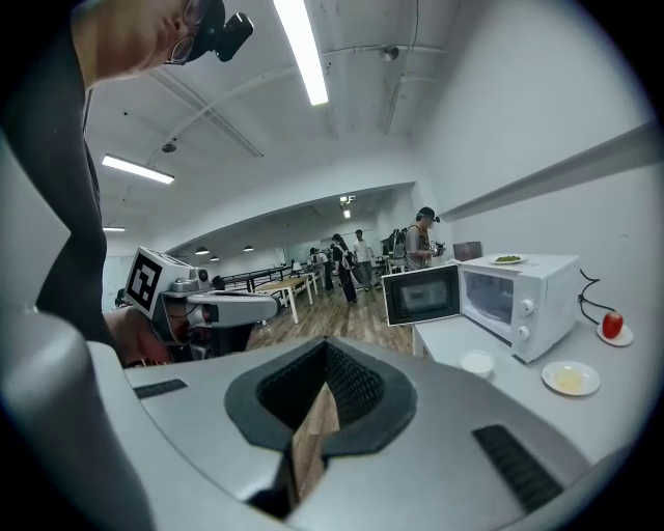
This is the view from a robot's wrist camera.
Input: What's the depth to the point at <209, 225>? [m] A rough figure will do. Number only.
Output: 2.9
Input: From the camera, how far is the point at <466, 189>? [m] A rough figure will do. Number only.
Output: 1.4
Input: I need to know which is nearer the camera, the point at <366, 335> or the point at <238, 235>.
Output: point at <366, 335>
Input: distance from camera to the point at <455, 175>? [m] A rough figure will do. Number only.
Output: 1.5
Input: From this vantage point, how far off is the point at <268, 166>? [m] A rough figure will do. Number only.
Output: 2.6
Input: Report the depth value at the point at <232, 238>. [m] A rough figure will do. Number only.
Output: 4.2
